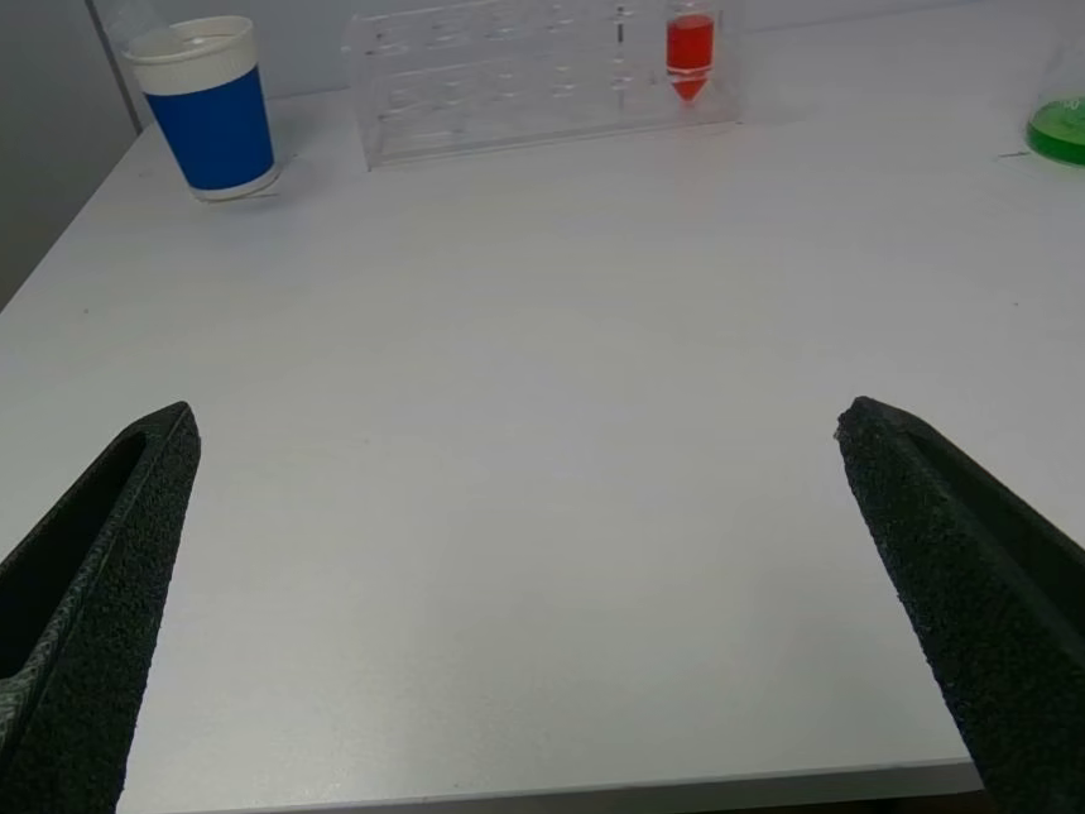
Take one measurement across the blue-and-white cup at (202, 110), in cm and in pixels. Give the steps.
Real size ≈ 7.0 cm
Edges: (154, 120), (265, 99)
Size in pixels = sqrt((265 - 154)^2 + (120 - 99)^2) = 113 px
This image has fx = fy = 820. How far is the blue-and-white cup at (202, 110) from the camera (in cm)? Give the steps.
Distance = focal length * real size / size in pixels = 820 * 7.0 / 113 = 50.8 cm
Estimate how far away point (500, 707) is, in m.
0.24
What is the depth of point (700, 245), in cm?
41.3
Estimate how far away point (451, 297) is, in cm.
40.8
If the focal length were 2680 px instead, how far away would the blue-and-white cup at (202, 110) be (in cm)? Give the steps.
Distance = focal length * real size / size in pixels = 2680 * 7.0 / 113 = 166.0 cm
